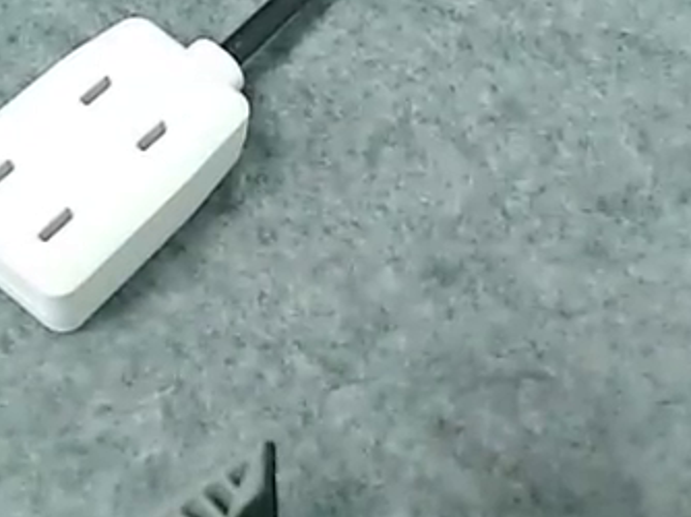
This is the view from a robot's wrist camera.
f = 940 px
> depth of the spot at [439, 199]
0.156 meters.
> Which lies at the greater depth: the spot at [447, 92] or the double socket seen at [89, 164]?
The spot at [447, 92].
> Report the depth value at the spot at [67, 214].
0.130 meters.
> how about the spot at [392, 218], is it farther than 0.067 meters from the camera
Yes.
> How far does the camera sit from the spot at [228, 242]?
0.145 meters.
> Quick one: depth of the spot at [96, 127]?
0.133 meters.
